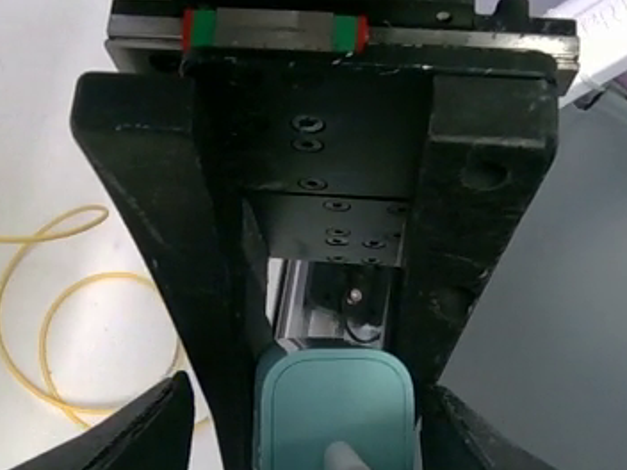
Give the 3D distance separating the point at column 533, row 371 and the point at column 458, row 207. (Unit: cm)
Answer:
Roughly 54 centimeters.
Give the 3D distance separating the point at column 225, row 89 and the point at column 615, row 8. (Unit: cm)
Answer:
Roughly 36 centimeters.
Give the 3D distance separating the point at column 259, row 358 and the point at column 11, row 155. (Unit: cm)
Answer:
Roughly 39 centimeters.
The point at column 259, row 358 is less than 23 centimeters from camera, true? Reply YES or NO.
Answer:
YES.
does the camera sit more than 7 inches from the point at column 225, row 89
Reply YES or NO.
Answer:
NO.
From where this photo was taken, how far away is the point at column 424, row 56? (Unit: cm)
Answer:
Roughly 11 centimeters.
